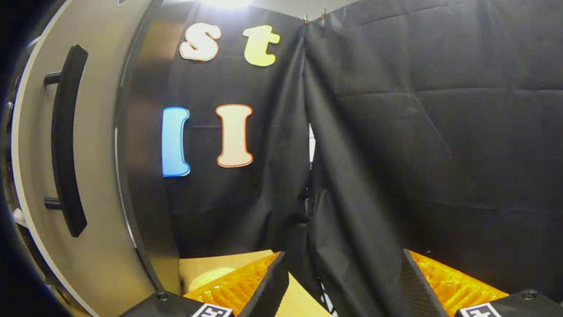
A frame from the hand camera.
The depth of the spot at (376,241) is 71.2 centimetres.
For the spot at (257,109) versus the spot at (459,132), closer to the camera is the spot at (459,132).
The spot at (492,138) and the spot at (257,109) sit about 93.4 centimetres from each other.
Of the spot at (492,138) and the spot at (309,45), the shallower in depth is the spot at (492,138).
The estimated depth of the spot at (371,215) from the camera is 73.4 centimetres.
